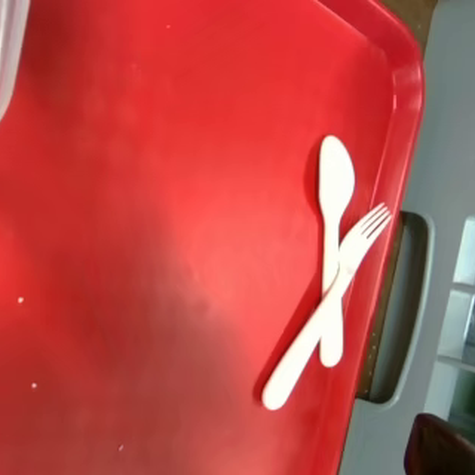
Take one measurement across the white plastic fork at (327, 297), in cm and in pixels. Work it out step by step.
Real span ≈ 16.1 cm
Opposite edges: (266, 405), (382, 203)
Span in the image = sqrt((382 - 266)^2 + (405 - 203)^2) = 233 px
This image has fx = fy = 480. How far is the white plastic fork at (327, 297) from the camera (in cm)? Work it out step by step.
Distance from the camera = focal length * real span / span in the image = 480 * 16.1 / 233 = 33.2 cm
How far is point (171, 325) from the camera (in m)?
0.263
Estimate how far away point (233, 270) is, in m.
0.282
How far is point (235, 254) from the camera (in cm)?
28.1
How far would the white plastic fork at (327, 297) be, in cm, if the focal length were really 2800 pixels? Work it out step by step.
Distance from the camera = focal length * real span / span in the image = 2800 * 16.1 / 233 = 193.5 cm
